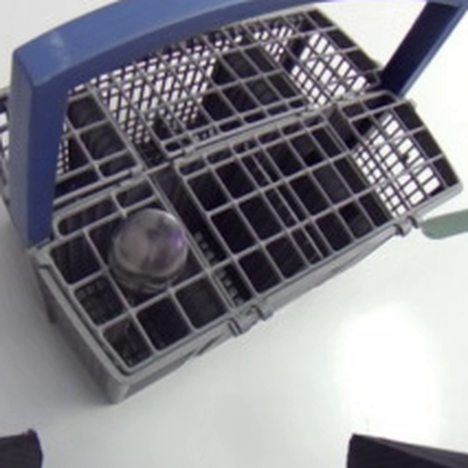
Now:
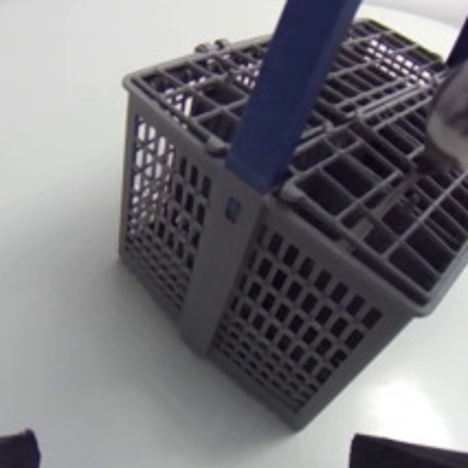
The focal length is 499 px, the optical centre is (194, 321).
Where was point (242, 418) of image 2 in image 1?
[70, 382]
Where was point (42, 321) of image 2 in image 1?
out of view
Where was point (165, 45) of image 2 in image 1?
out of view
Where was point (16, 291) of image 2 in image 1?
out of view
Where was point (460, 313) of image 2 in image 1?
[335, 327]
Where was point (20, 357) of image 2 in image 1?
out of view
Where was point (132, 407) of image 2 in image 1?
out of view
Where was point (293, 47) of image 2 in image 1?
[15, 154]
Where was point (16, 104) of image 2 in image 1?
out of view
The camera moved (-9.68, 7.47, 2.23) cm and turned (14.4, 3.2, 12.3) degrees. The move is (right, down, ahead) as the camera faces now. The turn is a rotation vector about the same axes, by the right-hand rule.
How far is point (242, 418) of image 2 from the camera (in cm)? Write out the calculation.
Same point in image 1: (70, 382)
Lens distortion: small
Without the rotation = (70, 382) rotated by (-14.4, -3.2, -12.3) degrees = (61, 549)
Parallax in x = 61 − 242 = -181 px
Pixels from centre = 61 − 194 = -133 px
Depth = (focal length × move right − pixels from centre × move ahead) ÷ parallax = (499 × (-9.68) − (-133) × 2.23) ÷ (-181) = (-4830.32 − (-296.59)) ÷ (-181) = -4533.73 ÷ (-181) = 25.0 cm
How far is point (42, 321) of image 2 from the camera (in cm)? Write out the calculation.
Same point in image 1: out of view, so can't triangulate
Estimated depth ≈ 25.5 cm
